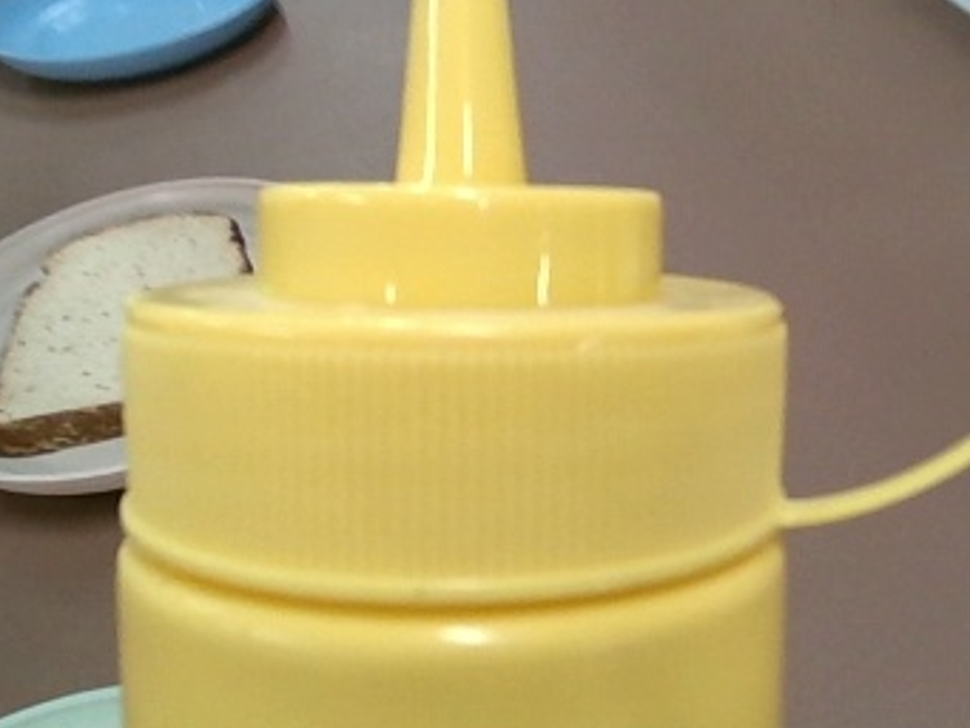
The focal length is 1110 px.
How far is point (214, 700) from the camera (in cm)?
7.7
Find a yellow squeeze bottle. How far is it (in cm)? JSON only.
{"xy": [450, 567], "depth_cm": 7.3}
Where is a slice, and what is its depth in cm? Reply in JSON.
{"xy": [58, 388], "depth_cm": 43.6}
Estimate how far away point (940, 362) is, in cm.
42.7
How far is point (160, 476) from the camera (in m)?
0.08
